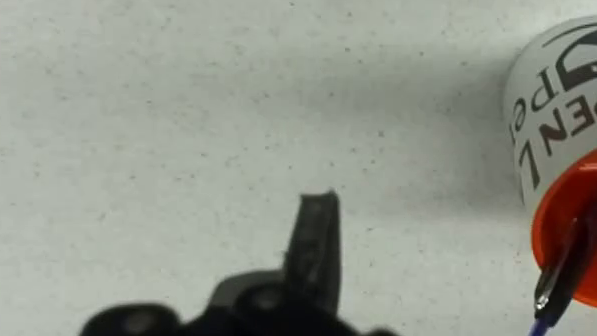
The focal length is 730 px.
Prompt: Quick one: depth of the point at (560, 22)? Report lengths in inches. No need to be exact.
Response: 12

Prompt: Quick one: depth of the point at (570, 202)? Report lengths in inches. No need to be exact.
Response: 12

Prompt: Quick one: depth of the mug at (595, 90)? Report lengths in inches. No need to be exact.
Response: 10

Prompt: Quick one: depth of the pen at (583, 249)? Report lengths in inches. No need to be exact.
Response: 10

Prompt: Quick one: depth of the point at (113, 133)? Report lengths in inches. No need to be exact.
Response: 15

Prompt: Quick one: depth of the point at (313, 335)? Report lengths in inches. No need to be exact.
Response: 4

